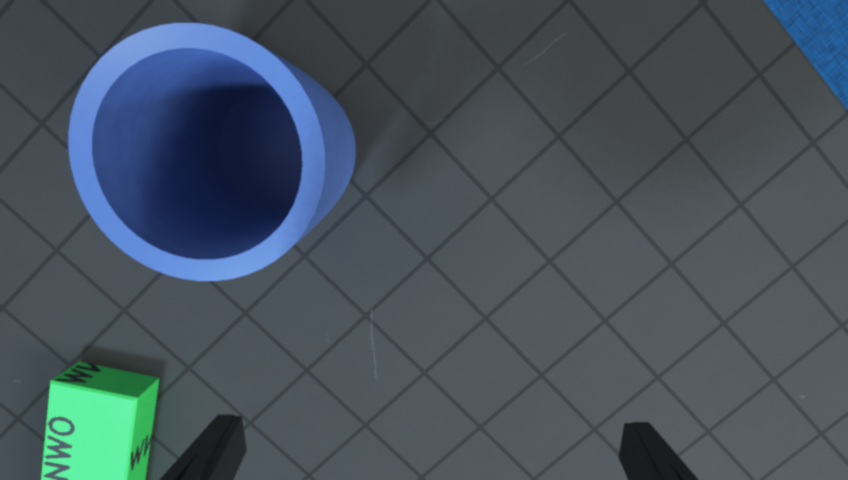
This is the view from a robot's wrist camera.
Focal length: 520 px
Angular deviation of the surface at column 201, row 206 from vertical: 1 degree
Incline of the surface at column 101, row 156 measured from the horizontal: 90 degrees
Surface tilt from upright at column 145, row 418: 0 degrees
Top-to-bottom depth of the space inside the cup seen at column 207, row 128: 7cm
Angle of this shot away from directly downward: 11 degrees
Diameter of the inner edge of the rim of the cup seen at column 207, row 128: 5cm
